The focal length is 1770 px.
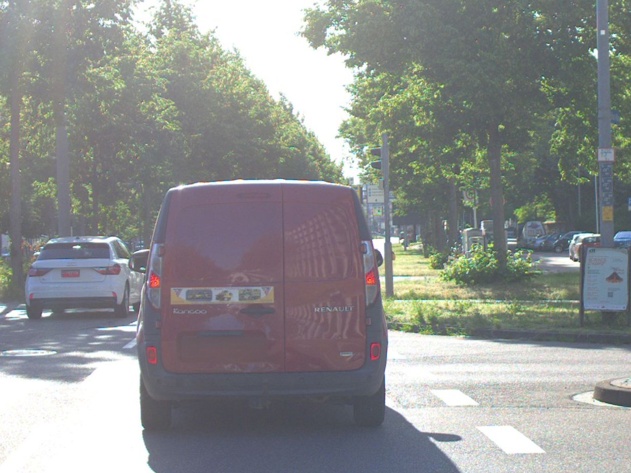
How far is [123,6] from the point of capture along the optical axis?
39.9m

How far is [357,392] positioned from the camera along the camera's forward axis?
11650 mm

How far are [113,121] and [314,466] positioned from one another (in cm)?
3257

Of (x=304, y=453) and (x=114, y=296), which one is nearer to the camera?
(x=304, y=453)

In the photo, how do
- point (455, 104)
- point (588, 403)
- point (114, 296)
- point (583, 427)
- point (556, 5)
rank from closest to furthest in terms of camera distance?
point (583, 427) → point (588, 403) → point (114, 296) → point (556, 5) → point (455, 104)

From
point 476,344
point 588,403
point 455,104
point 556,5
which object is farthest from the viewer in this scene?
point 455,104

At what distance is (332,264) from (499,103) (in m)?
25.8

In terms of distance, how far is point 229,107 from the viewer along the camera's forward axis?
7028 cm

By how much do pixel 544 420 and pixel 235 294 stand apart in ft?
9.08

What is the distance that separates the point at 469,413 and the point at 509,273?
26.6 meters

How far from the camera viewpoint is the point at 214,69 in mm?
59937

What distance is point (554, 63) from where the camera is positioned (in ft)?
124

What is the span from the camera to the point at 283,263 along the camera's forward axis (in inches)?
459

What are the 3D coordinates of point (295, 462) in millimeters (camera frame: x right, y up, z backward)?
(-127, -1396, -11004)

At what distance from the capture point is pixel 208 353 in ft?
38.4

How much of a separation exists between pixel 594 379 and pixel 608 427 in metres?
3.95

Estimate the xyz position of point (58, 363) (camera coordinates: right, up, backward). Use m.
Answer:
(-2.79, -1.37, -19.21)

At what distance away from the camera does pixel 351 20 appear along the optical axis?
134ft

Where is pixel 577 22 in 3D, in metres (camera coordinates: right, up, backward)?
(5.49, 4.45, -36.98)

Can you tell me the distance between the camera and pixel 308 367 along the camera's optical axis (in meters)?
11.7

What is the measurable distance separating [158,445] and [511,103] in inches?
1041

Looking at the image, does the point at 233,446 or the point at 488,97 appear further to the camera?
the point at 488,97

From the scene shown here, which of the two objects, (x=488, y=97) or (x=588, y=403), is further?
(x=488, y=97)
